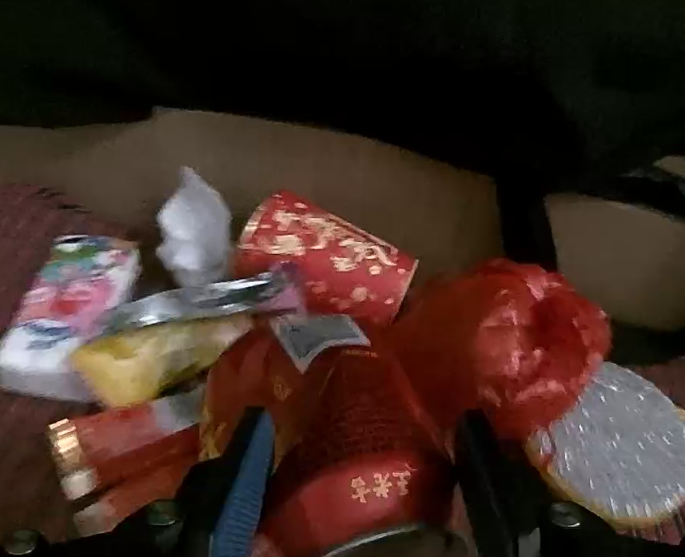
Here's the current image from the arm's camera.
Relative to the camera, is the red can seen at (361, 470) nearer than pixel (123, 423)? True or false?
true
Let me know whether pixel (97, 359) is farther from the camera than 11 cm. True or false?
true
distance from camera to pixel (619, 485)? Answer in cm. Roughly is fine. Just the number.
19
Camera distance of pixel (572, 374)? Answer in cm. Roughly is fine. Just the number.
20
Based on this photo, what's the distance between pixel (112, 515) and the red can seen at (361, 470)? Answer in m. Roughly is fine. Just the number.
0.12
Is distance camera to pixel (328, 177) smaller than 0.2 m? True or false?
false
